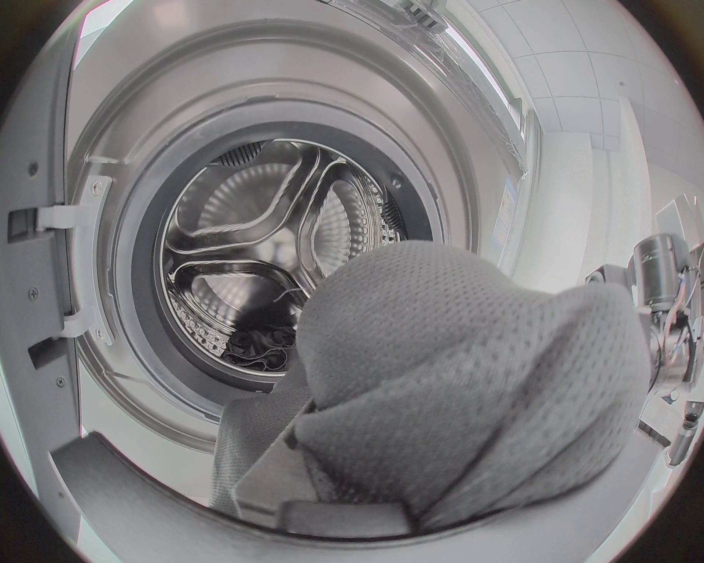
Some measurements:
Can you estimate how far the point at column 281, row 174 is from the point at column 264, row 179? Measure in mm. Roughly is fine. Answer: 37
Can you estimate how far the point at column 224, row 394 is from the point at column 400, row 228? Measure in mm. Roughly is fine. Answer: 284
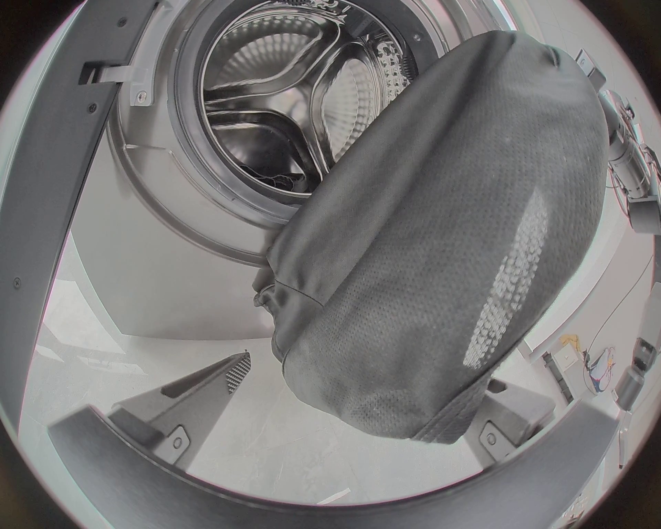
Can you estimate how far the point at column 253, row 116 is from the point at column 175, row 258? Measure in mm. Roughly is fine. Answer: 349
Can you estimate how far the point at column 253, row 324 is from the point at column 197, row 232? Measure in mm. Roughly is fine. Answer: 211
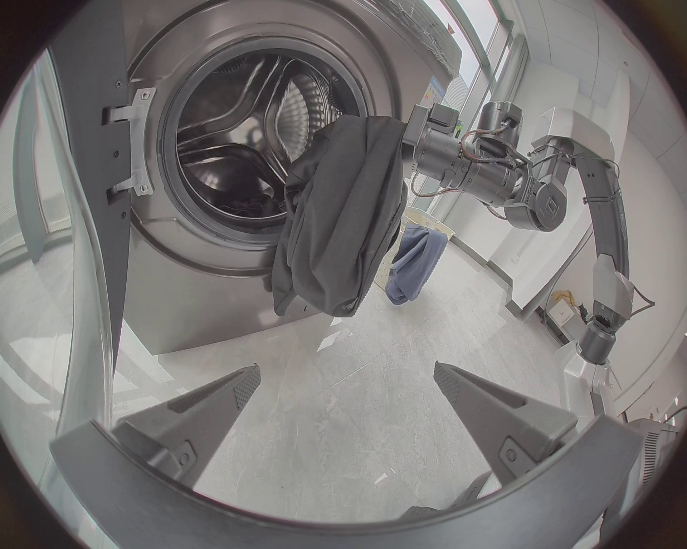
Can you estimate how far the point at column 491, row 200 is from the point at column 435, row 401? Measure in mm. Roughly is fine. Answer: 516
Can you estimate how far the point at column 376, row 444 is from the point at column 323, row 416? Measure in mm. Roughly is fine. Answer: 127
